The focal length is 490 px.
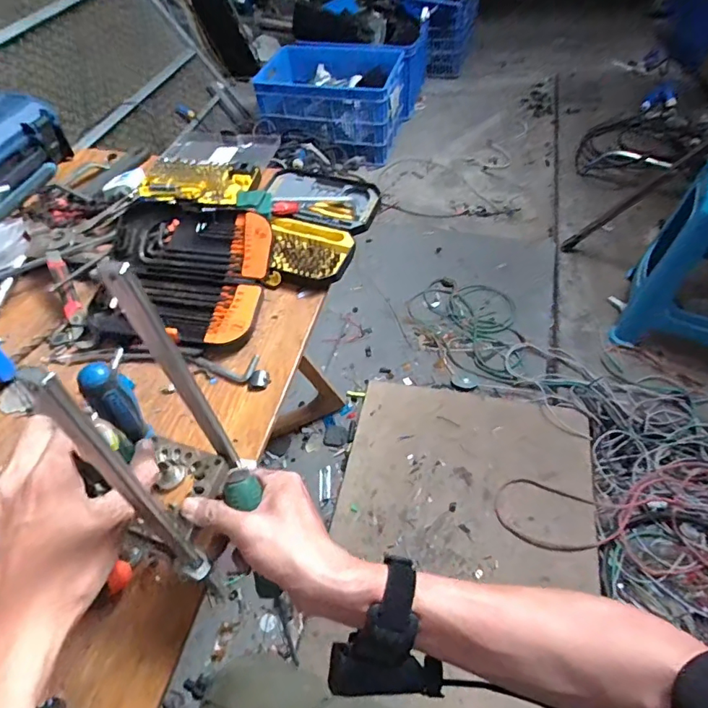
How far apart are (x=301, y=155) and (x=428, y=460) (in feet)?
4.83

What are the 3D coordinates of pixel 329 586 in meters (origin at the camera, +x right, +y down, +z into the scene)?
(-0.017, 0.163, 0.339)

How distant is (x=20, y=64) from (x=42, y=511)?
2.02 meters

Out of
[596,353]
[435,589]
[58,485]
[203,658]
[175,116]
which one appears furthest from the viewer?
[175,116]

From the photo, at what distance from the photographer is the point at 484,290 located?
1.72 m

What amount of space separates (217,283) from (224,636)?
0.84 m

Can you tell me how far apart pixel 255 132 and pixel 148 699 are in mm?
2353

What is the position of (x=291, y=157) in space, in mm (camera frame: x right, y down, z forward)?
(-272, -856, 2109)

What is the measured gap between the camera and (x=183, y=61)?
7.675 ft

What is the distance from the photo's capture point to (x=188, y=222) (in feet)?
2.25

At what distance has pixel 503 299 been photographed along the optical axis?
1684 millimetres

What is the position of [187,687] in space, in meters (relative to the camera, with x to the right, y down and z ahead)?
(-0.351, 0.703, 1.023)

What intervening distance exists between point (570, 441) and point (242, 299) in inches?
39.63

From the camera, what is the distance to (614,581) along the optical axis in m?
1.09

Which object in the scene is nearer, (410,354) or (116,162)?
(116,162)

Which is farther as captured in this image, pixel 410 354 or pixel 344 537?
pixel 410 354

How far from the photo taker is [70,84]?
182.8 cm

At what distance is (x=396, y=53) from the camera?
2450 mm

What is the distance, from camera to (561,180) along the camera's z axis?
2312mm

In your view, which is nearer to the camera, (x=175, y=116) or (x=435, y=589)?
(x=435, y=589)

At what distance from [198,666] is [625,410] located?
123.7 centimetres

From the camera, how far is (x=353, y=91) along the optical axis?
2279mm

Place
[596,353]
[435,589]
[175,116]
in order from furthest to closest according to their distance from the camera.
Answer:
[175,116] > [596,353] > [435,589]
